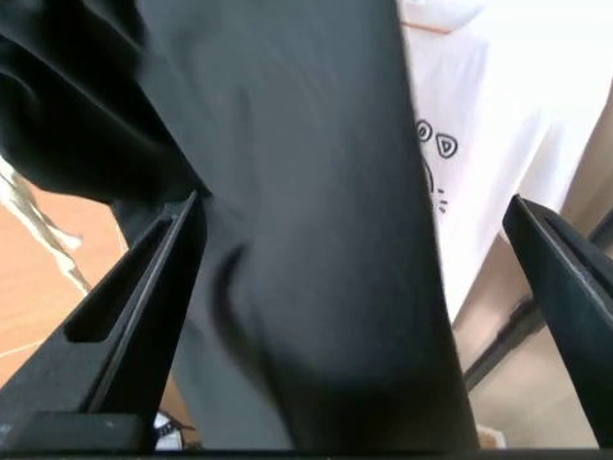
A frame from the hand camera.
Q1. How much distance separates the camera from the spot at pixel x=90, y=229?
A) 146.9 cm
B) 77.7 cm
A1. A

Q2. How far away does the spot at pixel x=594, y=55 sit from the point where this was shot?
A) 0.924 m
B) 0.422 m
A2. B

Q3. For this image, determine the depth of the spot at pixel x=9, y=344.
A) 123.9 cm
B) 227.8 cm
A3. A

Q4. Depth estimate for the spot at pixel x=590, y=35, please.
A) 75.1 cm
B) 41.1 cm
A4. B

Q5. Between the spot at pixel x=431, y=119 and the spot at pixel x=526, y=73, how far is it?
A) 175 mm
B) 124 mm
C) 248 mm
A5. B

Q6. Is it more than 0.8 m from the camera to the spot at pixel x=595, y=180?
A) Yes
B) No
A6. B

